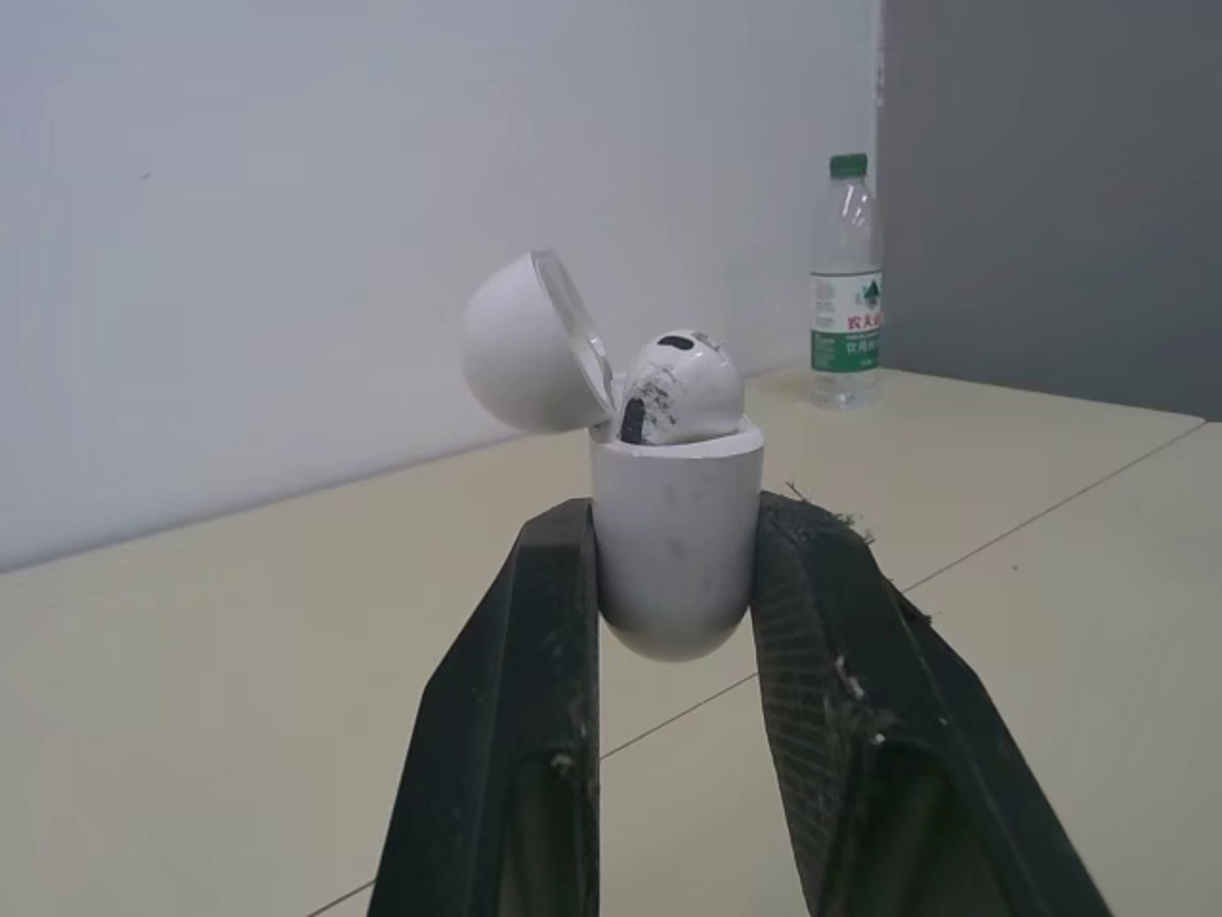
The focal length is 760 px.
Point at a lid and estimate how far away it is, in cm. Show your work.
Location: (537, 367)
Edges: (493, 277), (568, 428)
Span in pixels = √((568 − 493)² + (428 − 277)²) = 169 px
Actual span ≈ 1.9 cm
Depth = focal length × actual span / span in pixels = 760 × 1.9 / 169 = 8.5 cm
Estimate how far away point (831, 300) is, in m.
0.726
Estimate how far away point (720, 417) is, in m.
0.084
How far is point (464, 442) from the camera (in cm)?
70.2
